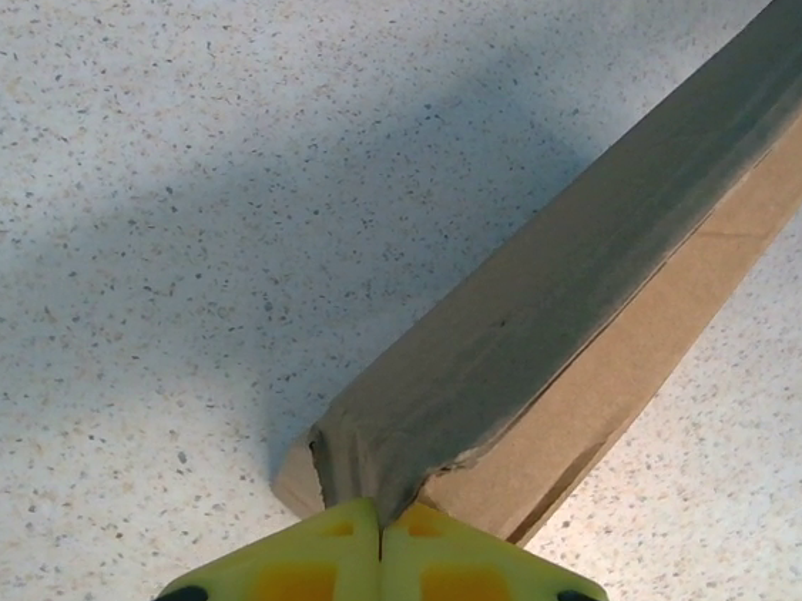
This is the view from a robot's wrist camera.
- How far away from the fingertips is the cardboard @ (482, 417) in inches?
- 1.1 inches
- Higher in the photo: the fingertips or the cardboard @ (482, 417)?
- the cardboard @ (482, 417)
